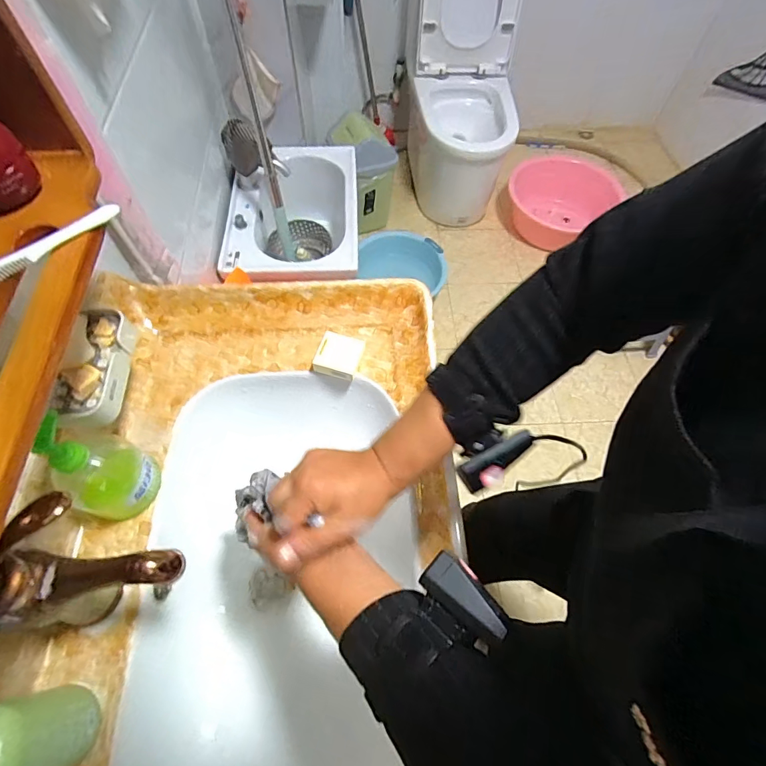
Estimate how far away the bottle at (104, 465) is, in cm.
46.2
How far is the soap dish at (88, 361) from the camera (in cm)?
47.8
